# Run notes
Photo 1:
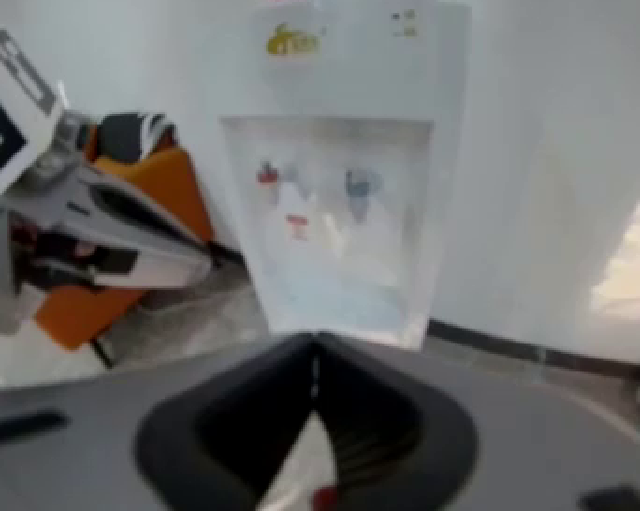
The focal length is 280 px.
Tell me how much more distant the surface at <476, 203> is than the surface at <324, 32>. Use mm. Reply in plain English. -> 334 mm farther.
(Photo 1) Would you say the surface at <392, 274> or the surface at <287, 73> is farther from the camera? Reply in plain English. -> I think the surface at <392, 274>.
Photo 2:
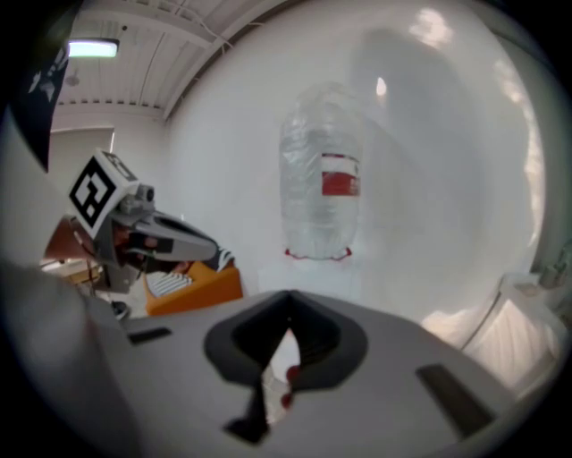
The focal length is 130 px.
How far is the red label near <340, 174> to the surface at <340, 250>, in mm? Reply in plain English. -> Roughly 219 mm in a straight line.
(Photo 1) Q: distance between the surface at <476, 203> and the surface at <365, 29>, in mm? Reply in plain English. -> About 452 mm.
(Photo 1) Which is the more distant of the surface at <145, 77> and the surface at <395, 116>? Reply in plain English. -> The surface at <145, 77> is further away.
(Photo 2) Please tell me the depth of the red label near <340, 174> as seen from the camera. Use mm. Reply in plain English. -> The camera is 298 mm from the red label near <340, 174>.
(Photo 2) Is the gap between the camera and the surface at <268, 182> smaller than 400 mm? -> nope
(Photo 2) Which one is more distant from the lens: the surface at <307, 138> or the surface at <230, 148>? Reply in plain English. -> The surface at <230, 148> is more distant.
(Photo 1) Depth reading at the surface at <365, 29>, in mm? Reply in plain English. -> 176 mm, roughly.
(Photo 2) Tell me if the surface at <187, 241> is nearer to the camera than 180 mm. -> yep
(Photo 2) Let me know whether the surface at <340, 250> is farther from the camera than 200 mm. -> yep
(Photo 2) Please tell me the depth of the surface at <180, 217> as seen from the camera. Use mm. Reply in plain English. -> The surface at <180, 217> sits about 1653 mm away.
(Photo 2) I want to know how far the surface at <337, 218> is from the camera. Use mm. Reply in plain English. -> 323 mm or so.
